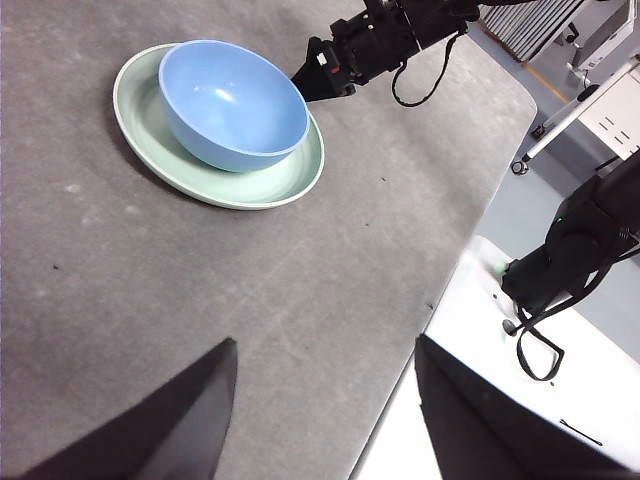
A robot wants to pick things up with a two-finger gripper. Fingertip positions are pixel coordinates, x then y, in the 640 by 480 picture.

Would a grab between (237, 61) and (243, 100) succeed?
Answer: Yes

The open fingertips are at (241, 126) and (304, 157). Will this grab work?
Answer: Yes

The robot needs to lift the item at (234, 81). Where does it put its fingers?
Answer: [[235, 124], [301, 176]]

